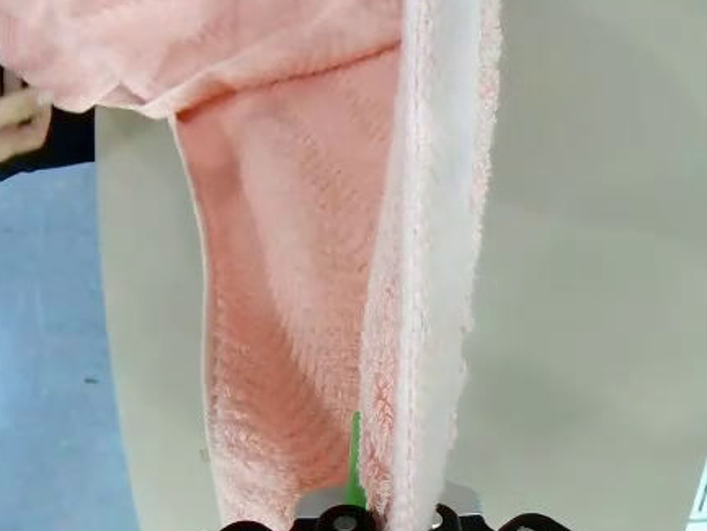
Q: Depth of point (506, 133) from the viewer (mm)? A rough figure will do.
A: 459
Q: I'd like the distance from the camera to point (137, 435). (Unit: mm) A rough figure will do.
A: 585
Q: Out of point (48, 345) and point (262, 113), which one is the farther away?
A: point (48, 345)
